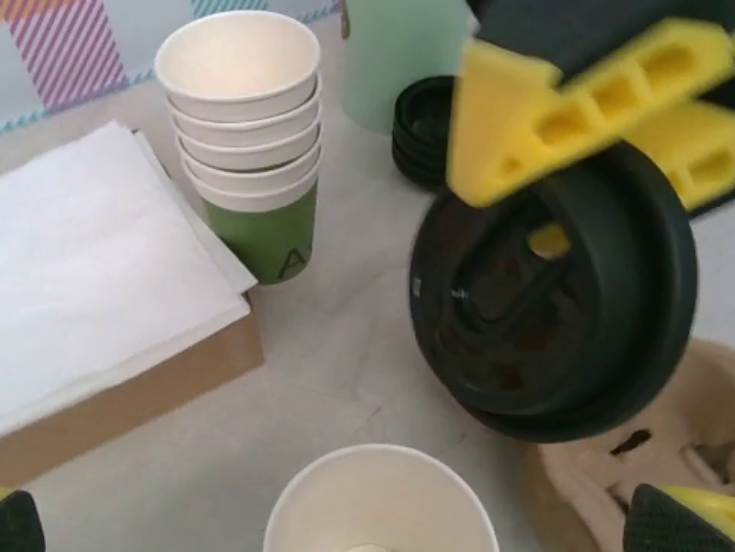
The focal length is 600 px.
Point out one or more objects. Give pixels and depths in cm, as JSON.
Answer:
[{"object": "lid", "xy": [553, 300], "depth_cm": 15.2}]

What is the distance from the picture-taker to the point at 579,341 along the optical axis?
0.143m

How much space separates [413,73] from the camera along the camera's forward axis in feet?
1.662

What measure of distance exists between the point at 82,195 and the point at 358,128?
10.07 inches

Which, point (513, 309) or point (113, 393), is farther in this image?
point (113, 393)

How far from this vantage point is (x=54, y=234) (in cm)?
37.6

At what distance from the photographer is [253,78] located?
1.147 feet

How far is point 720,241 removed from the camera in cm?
48.0

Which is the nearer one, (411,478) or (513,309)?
(513,309)

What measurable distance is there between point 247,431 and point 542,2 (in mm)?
294

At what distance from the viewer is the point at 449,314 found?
6.97 inches

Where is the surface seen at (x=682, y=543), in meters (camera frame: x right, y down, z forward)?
(0.042, 0.036, 0.081)

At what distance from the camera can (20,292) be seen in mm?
346

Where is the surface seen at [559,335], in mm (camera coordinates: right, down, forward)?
(47, 15, 150)

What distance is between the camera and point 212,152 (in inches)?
12.40

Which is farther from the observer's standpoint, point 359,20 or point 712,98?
point 359,20

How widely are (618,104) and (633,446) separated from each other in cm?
21.1

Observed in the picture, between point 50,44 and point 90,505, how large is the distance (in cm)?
43.4
